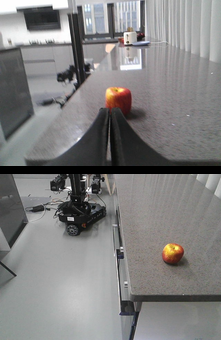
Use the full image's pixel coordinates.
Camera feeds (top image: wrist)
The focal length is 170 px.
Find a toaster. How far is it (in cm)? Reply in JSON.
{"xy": [130, 37], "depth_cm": 224.6}
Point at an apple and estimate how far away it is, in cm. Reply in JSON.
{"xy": [118, 99], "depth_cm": 39.0}
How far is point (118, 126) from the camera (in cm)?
9.3
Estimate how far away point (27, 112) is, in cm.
235.1
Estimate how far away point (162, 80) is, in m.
0.67
